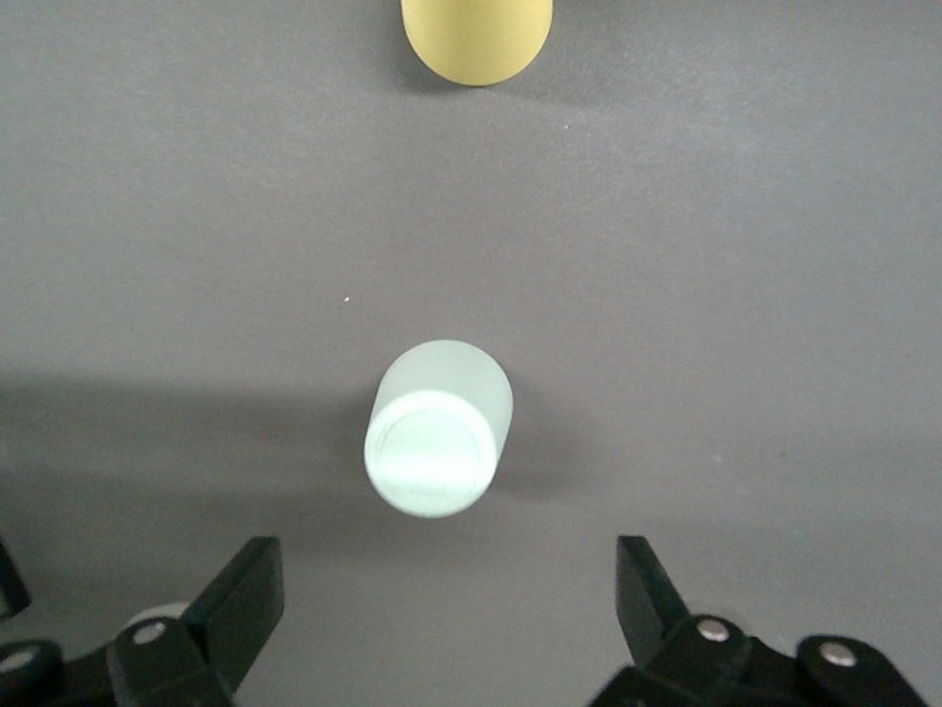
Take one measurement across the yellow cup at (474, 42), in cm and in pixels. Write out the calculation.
Real size ≈ 6.6 cm
Edges: (411, 42), (543, 42)
Size in the image = 543 - 411 = 132 px
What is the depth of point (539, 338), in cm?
31.4
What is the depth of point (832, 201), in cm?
30.0
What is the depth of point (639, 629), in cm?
12.6
